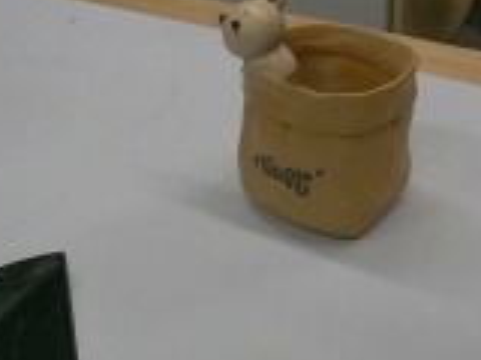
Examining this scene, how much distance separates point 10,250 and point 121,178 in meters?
0.071

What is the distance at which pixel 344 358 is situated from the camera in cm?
24.6

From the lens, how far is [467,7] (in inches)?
78.80

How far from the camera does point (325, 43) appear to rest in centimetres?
32.0

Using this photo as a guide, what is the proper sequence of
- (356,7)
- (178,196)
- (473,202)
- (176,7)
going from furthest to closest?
(356,7) → (176,7) → (178,196) → (473,202)

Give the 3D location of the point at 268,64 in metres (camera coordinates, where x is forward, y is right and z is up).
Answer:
(0.280, 0.013, 0.048)

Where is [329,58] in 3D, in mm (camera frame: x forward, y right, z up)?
(323, 44, 59)

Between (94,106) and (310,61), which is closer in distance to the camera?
(310,61)

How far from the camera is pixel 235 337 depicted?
0.858 ft

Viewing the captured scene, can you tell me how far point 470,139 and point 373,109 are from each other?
5.02 inches

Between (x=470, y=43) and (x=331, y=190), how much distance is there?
1.789 metres

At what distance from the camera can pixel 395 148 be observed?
28.6cm

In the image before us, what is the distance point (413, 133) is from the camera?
37.7 cm

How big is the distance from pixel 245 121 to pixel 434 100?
0.514 feet

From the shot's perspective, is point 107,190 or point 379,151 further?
point 107,190

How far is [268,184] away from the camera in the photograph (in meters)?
0.306

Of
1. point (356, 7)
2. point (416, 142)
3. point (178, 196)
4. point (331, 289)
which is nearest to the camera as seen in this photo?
point (331, 289)

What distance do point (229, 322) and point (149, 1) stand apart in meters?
0.442

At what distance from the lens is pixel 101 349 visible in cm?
26.3

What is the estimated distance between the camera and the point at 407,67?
0.949ft

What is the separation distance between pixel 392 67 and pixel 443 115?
10.5cm

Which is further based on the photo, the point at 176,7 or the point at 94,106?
the point at 176,7

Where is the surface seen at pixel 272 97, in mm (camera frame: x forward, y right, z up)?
(280, 14, 34)
